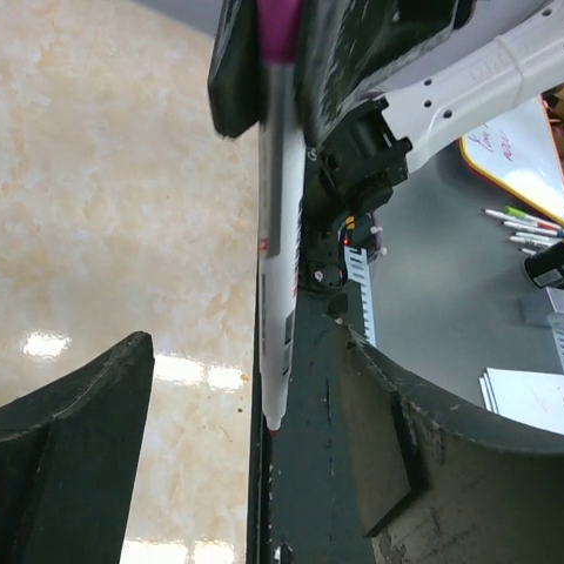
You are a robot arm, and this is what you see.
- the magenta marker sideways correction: 0.3 in right
